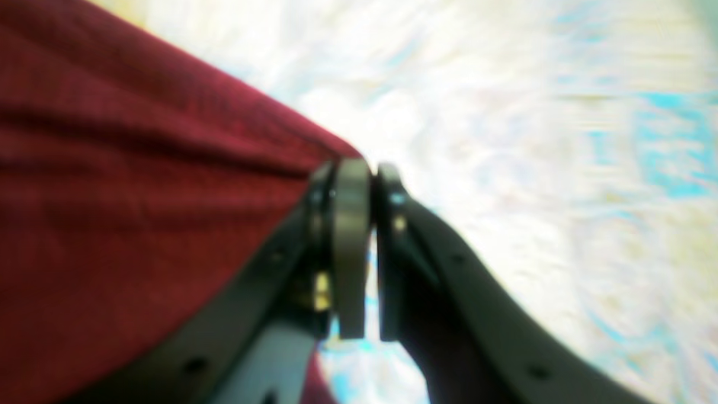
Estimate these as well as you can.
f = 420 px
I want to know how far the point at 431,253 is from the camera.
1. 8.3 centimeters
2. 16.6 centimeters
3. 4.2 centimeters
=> 1
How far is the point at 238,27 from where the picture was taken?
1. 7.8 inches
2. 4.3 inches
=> 1
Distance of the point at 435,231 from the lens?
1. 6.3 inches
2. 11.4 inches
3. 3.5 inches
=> 3
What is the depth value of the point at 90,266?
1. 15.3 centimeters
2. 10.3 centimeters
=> 1
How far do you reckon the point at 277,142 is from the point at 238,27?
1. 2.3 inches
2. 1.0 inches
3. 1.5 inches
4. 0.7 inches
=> 1
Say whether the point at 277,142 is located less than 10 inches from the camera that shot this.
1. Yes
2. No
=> 1
